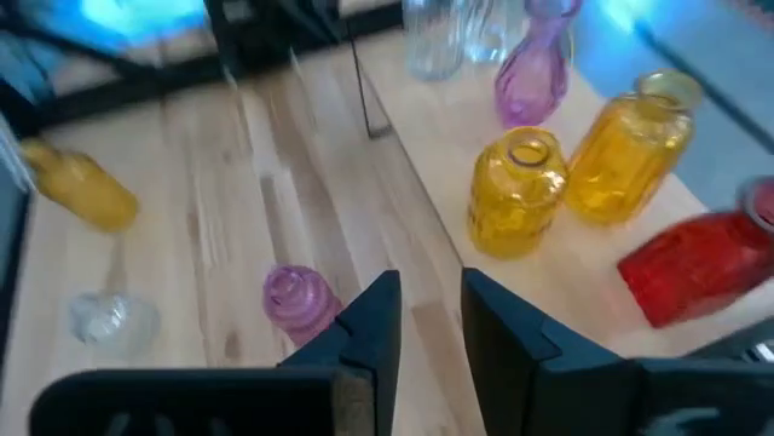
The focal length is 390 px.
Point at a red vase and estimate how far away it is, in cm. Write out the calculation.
Pixel: (705, 260)
Edges: (693, 219), (736, 297)
Apparent size = √((736 - 693)² + (297 - 219)²) = 89 px
True size ≈ 5.1 cm
Depth = focal length × true size / apparent size = 390 × 5.1 / 89 = 22.3 cm
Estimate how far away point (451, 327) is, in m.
0.423
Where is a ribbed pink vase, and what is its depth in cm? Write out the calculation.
Pixel: (302, 307)
Edges: (274, 323), (321, 277)
Apparent size = √((321 - 274)² + (323 - 277)²) = 66 px
True size ≈ 5.7 cm
Depth = focal length × true size / apparent size = 390 × 5.7 / 66 = 33.7 cm
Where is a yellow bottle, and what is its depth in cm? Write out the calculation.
Pixel: (633, 145)
Edges: (583, 217), (681, 74)
Apparent size = √((681 - 583)² + (217 - 74)²) = 173 px
True size ≈ 11.3 cm
Depth = focal length × true size / apparent size = 390 × 11.3 / 173 = 25.5 cm
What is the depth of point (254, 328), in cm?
43.8
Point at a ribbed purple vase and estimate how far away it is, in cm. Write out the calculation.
Pixel: (530, 82)
Edges: (509, 58), (566, 67)
Apparent size = √((566 - 509)² + (67 - 58)²) = 58 px
True size ≈ 4.7 cm
Depth = focal length × true size / apparent size = 390 × 4.7 / 58 = 31.6 cm
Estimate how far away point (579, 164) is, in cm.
29.4
